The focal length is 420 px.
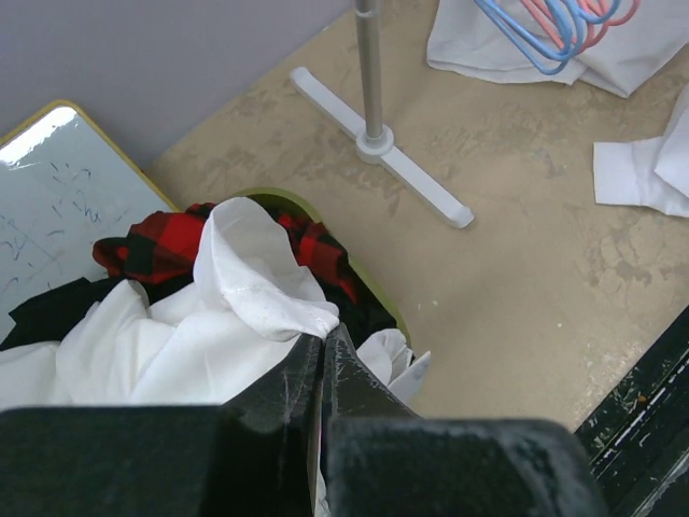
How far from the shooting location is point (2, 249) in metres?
0.518

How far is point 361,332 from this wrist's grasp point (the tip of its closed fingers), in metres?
0.234

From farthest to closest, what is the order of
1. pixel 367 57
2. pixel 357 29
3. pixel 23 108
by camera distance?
pixel 23 108 > pixel 367 57 > pixel 357 29

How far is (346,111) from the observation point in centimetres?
65.0

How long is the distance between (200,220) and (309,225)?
104 mm

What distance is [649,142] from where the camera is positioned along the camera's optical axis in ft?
1.999

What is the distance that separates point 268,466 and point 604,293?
62.1 cm

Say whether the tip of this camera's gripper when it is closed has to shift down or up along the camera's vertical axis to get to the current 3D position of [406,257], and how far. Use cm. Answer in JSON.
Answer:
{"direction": "up", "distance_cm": 3.1}

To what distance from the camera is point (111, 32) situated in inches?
19.63

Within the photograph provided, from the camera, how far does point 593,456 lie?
0.506 meters

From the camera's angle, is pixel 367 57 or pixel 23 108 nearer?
pixel 367 57

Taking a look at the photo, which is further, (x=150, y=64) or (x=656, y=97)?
(x=656, y=97)

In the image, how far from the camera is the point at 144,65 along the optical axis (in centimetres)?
55.4

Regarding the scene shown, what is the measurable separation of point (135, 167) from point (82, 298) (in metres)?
0.228

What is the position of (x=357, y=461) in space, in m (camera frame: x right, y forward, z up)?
(0.001, 0.031, -0.015)

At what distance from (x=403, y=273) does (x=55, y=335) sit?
408mm

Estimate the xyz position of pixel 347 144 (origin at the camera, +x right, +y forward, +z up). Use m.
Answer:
(-0.004, 0.653, 0.183)

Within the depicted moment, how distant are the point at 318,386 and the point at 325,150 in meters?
0.596

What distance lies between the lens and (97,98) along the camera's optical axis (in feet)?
1.777

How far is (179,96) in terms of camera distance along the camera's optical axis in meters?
0.624

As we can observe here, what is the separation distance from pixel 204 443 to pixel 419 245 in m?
0.577

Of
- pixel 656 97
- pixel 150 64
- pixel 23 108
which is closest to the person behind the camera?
pixel 23 108

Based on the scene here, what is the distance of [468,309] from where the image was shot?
0.566 m

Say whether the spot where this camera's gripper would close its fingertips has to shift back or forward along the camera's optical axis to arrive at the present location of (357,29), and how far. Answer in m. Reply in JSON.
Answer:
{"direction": "forward", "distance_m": 0.274}

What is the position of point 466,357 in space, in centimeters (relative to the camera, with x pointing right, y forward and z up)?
(15.3, 54.8, -12.4)

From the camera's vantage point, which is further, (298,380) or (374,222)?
(374,222)

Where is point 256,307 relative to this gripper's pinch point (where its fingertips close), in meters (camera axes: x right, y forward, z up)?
(-0.026, 0.005, 0.008)
